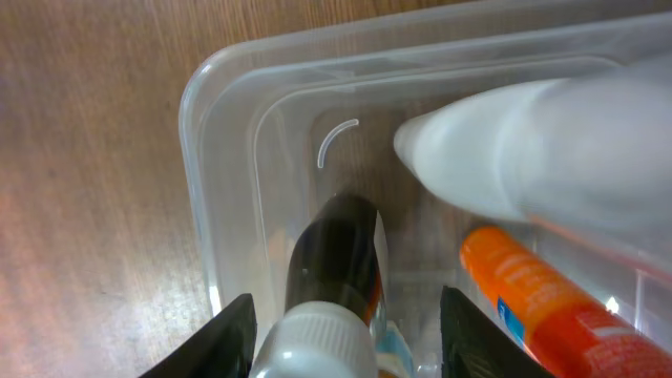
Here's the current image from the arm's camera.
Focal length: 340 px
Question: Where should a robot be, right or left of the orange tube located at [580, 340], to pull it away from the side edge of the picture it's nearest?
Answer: left

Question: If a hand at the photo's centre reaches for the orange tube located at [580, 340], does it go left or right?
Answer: right

